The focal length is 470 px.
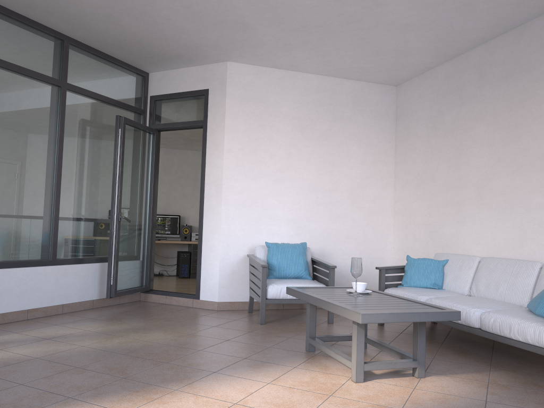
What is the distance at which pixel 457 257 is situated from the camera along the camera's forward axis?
4.68m

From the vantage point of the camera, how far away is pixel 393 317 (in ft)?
9.22

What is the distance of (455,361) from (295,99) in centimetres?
351

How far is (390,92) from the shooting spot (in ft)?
20.4

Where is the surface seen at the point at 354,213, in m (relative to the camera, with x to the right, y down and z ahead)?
(1.04, 0.12, 5.97)

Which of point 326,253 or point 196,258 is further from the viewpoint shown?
point 196,258

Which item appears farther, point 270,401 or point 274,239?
point 274,239

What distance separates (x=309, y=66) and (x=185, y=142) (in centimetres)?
422

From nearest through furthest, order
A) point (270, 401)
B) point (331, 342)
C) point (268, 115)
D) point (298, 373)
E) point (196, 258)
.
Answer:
point (270, 401)
point (298, 373)
point (331, 342)
point (268, 115)
point (196, 258)

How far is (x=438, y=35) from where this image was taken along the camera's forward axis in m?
4.62

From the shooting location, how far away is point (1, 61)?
4304 millimetres

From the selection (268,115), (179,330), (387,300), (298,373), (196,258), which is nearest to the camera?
(298,373)

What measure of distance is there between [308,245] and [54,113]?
318 cm

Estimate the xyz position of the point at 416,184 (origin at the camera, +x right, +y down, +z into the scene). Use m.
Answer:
(1.75, -0.24, 5.73)

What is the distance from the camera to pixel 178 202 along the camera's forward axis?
1009cm

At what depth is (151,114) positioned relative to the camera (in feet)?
19.7

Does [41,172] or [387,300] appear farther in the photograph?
[41,172]

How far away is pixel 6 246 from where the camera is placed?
4.38 metres

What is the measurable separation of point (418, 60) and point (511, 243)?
2.28 meters

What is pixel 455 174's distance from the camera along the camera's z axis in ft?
16.6

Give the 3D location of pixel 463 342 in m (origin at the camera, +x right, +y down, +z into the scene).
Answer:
(1.71, 1.24, 4.21)

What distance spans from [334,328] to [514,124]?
256 cm

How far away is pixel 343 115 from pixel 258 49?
1.47m
